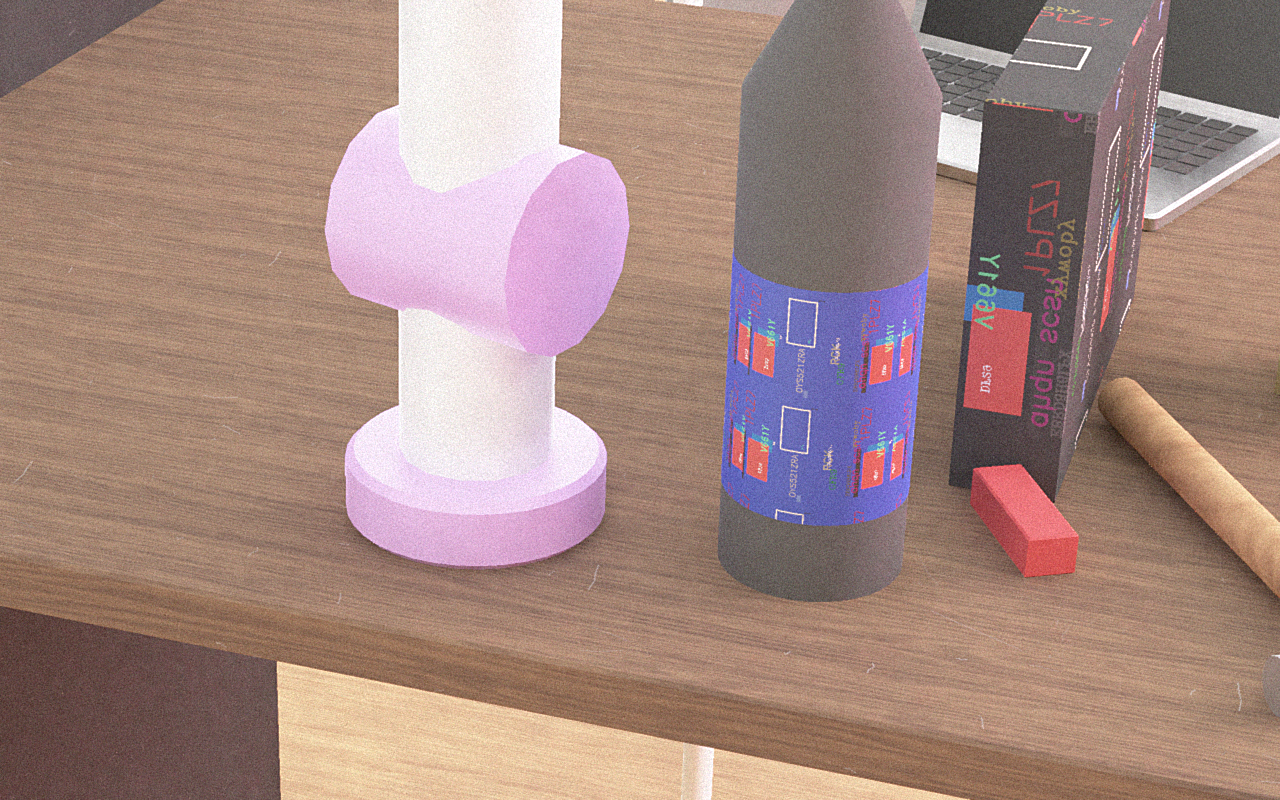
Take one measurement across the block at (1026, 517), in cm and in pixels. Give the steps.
Physical span: about 3.1 cm
Edges: (997, 540), (1049, 501)
Span in pixels = sqrt((1049 - 997)^2 + (540 - 501)^2) = 65 px
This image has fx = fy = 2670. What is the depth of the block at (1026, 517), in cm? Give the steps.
Depth = focal length * physical span / span in pixels = 2670 * 3.1 / 65 = 127.3 cm
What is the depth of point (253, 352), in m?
1.456
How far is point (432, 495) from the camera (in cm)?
123.6
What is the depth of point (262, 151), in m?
1.738
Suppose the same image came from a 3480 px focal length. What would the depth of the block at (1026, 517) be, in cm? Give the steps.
Depth = focal length * physical span / span in pixels = 3480 * 3.1 / 65 = 166.0 cm
